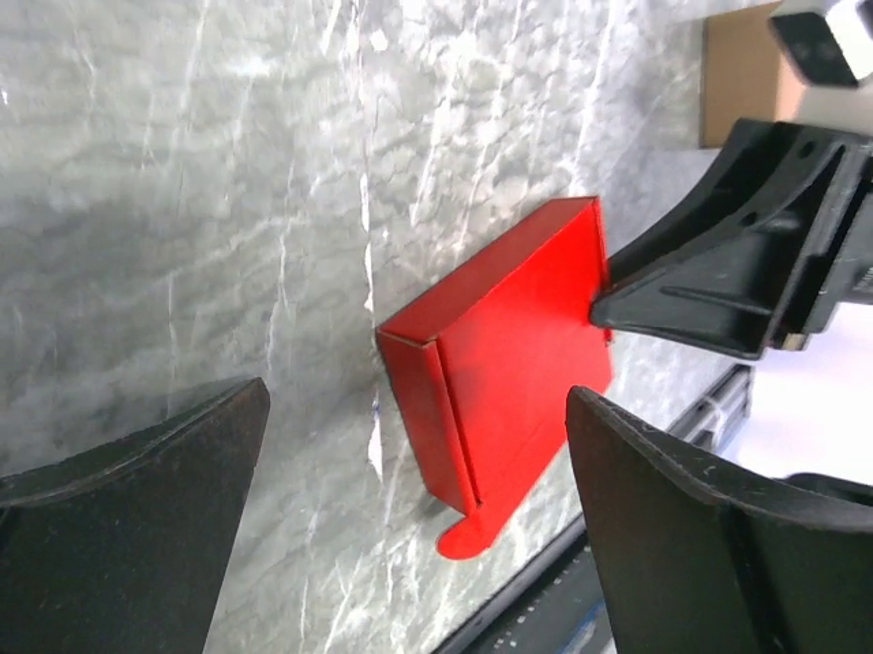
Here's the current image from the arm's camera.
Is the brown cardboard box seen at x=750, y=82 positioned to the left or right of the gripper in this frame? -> Right
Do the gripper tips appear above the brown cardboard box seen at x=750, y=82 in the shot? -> No
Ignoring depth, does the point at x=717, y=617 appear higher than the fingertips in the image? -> No
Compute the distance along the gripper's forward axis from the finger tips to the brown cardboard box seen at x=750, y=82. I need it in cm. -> ~30.1cm
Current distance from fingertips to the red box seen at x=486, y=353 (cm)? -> ~5.6cm
